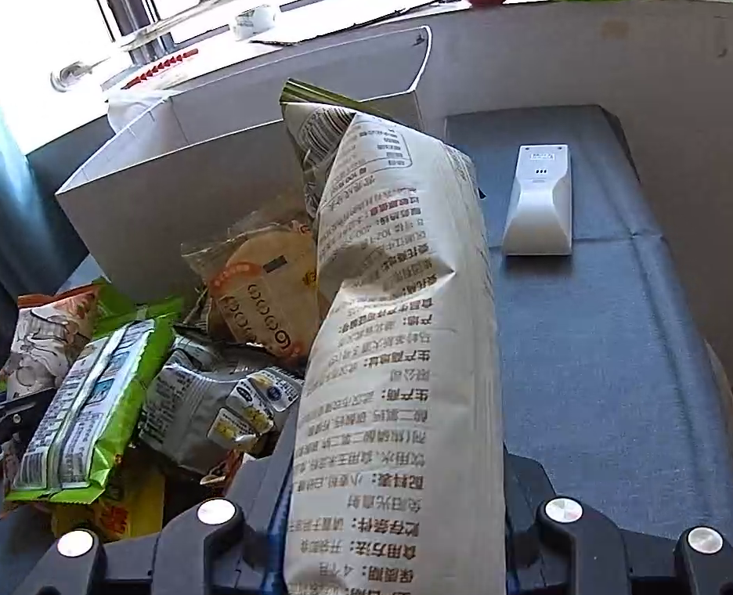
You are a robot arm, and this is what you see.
Who's closer to the camera, the spot at pixel 175,446 or the spot at pixel 616,66?
the spot at pixel 175,446
Work out which of the spot at pixel 269,332 and the spot at pixel 153,519 is closer to the camera.
the spot at pixel 153,519
Depth estimate for the spot at pixel 338,207, please.
~11.1 cm
What's the camera depth reading for the spot at pixel 43,345?
~25.0 cm
Can you tell if the spot at pixel 149,392 is more than 40 cm away from the camera? Answer yes or no.
no
How far is the spot at pixel 175,446 away from the spot at pixel 269,332?
~8.7 cm
Let me check the distance from the spot at pixel 338,207 to the spot at pixel 149,392.
~15.5 cm
Estimate, in the real 3D scene, the distance from the spot at pixel 153,519 to the spot at pixel 616,66.
~56.1 cm
